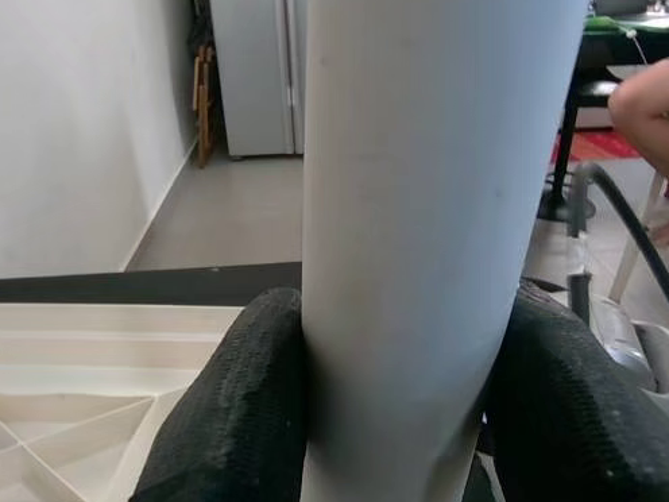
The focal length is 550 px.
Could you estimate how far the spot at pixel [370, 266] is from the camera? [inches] approximately 2.6 in
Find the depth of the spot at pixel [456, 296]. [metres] approximately 0.066 m
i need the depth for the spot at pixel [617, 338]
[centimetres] approximately 24.7 cm
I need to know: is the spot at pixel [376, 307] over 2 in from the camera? yes
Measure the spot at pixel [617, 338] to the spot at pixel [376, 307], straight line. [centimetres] approximately 22.0 cm
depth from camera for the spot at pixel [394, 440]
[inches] approximately 3.0 in
